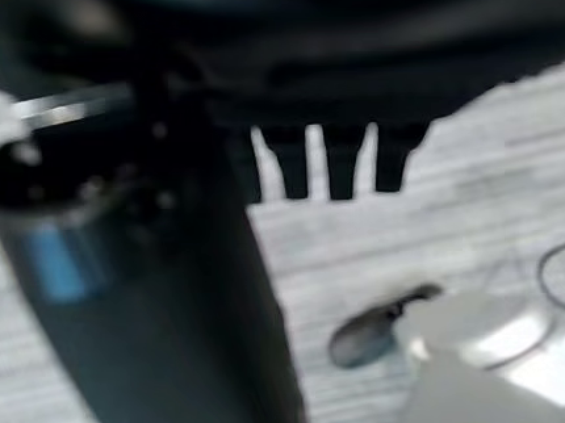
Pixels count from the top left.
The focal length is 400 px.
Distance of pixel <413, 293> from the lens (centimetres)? Approximately 57.5 centimetres
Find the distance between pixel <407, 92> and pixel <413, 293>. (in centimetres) Approximately 56.3 centimetres
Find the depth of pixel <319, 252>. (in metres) Approximately 0.610 metres
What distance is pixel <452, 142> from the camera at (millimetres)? Approximately 591 millimetres
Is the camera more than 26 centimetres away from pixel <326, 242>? Yes
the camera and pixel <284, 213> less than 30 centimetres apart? No
